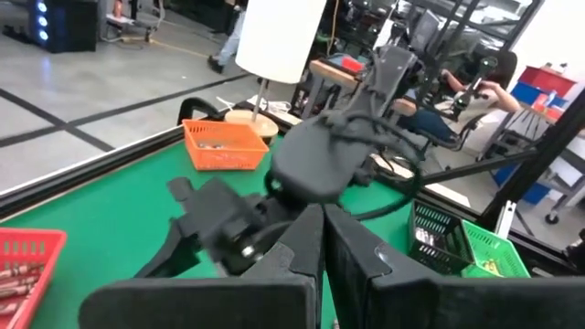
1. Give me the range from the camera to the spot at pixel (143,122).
Approximately 2.15 meters.
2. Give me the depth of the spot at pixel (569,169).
Approximately 2.45 meters.
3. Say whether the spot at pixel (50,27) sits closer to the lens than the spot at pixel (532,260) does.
No.
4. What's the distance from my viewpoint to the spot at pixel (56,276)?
Approximately 0.32 meters.
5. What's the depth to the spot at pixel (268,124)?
Approximately 0.78 meters.
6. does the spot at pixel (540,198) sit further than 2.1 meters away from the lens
Yes.
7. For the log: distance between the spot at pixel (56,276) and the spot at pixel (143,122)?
Approximately 2.06 meters.
